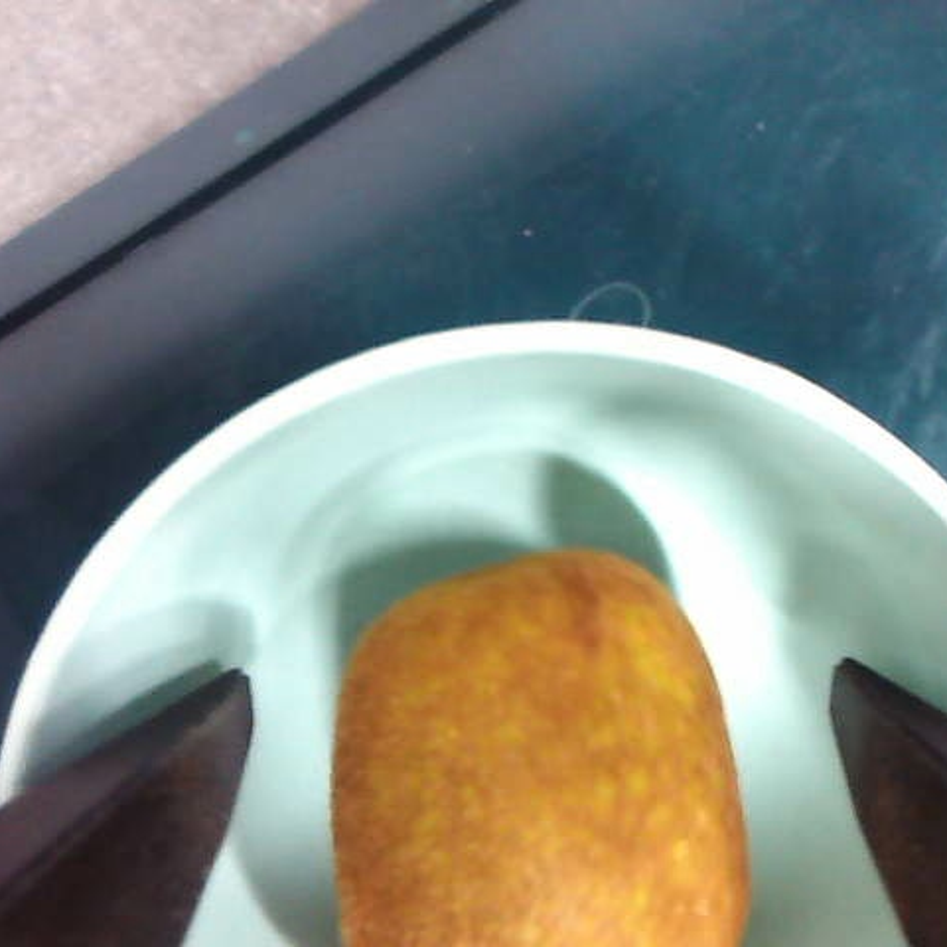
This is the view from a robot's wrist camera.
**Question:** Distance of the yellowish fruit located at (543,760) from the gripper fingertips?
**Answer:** 0.6 inches

